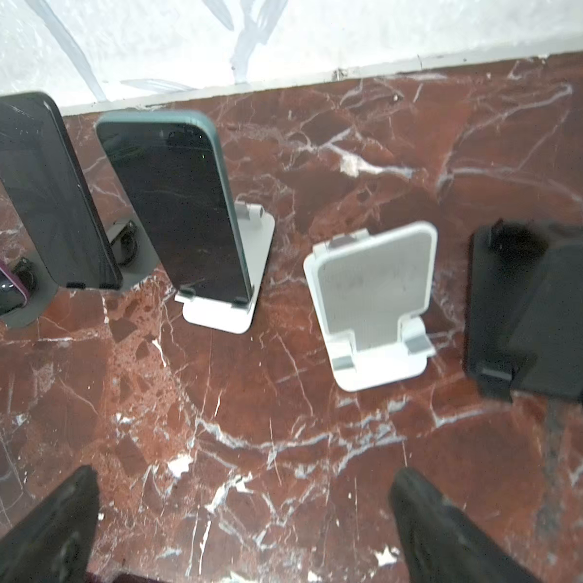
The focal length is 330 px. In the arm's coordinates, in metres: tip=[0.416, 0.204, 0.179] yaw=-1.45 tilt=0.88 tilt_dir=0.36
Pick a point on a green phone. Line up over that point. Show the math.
Green phone: pixel (180, 207)
Spot straight below the gripper: (305, 453)
Offset right in the picture ≈ -0.056 m
Offset up in the picture ≈ 0.132 m
Picture right, in the arm's axes = (cos(yaw), sin(yaw)) = (cos(-1.45), sin(-1.45)) = (0.121, -0.993)
Picture up, in the arm's axes = (-sin(yaw), cos(yaw)) = (0.993, 0.121)
Move = offset right × picture right + offset up × picture up = -0.056 × (0.121, -0.993) + 0.132 × (0.993, 0.121) = (0.124, 0.072) m
Goal = tip + move = (0.416, 0.204) + (0.124, 0.072) = (0.540, 0.276) m
Distance to move = √(0.124² + 0.072²) = 0.143 m
Lined up to begin with (within 0.02 m)? 0.143 ≥ 0.02, so no
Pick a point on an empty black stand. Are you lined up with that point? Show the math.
Empty black stand: pixel (574, 323)
Spot straight below the gripper: (305, 453)
Offset right in the picture ≈ 0.148 m
Offset up in the picture ≈ 0.064 m
Picture right, in the arm's axes = (cos(yaw), sin(yaw)) = (cos(-1.45), sin(-1.45)) = (0.121, -0.993)
Picture up, in the arm's axes = (-sin(yaw), cos(yaw)) = (0.993, 0.121)
Move = offset right × picture right + offset up × picture up = 0.148 × (0.121, -0.993) + 0.064 × (0.993, 0.121) = (0.081, -0.139) m
Goal = tip + move = (0.416, 0.204) + (0.081, -0.139) = (0.497, 0.065) m
Distance to move = √(0.081² + (-0.139)²) = 0.161 m
Lined up (within 0.02 m)? 0.161 ≥ 0.02, so no
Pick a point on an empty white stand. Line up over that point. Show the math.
Empty white stand: pixel (375, 303)
Spot straight below the gripper: (305, 453)
Offset right in the picture ≈ 0.054 m
Offset up in the picture ≈ 0.081 m
Picture right, in the arm's axes = (cos(yaw), sin(yaw)) = (cos(-1.45), sin(-1.45)) = (0.121, -0.993)
Picture up, in the arm's axes = (-sin(yaw), cos(yaw)) = (0.993, 0.121)
Move = offset right × picture right + offset up × picture up = 0.054 × (0.121, -0.993) + 0.081 × (0.993, 0.121) = (0.087, -0.044) m
Goal = tip + move = (0.416, 0.204) + (0.087, -0.044) = (0.503, 0.160) m
Distance to move = √(0.087² + (-0.044)²) = 0.097 m
Lined up to begin with (within 0.02 m)? 0.097 ≥ 0.02, so no
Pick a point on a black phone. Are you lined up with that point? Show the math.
Black phone: pixel (38, 191)
Spot straight below the gripper: (305, 453)
Offset right in the picture ≈ -0.184 m
Offset up in the picture ≈ 0.174 m
Picture right, in the arm's axes = (cos(yaw), sin(yaw)) = (cos(-1.45), sin(-1.45)) = (0.121, -0.993)
Picture up, in the arm's axes = (-sin(yaw), cos(yaw)) = (0.993, 0.121)
Move = offset right × picture right + offset up × picture up = -0.184 × (0.121, -0.993) + 0.174 × (0.993, 0.121) = (0.151, 0.204) m
Goal = tip + move = (0.416, 0.204) + (0.151, 0.204) = (0.567, 0.408) m
Distance to move = √(0.151² + 0.204²) = 0.254 m
Lined up (within 0.02 m)? 0.254 ≥ 0.02, so no
